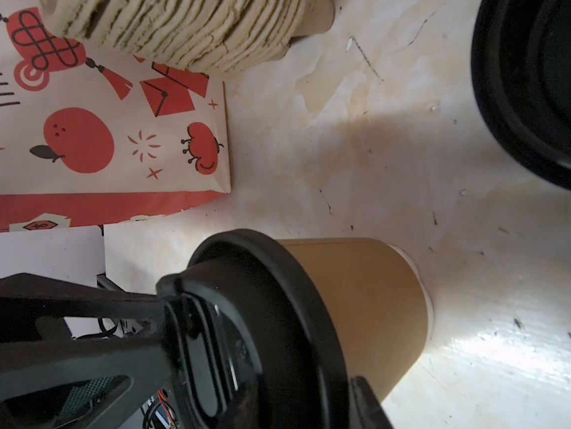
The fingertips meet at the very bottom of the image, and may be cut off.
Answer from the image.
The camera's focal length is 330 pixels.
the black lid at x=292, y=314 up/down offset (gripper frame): up by 1.8 centimetres
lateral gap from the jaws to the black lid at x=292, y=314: left by 0.4 centimetres
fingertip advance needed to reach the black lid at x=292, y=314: 1.3 centimetres
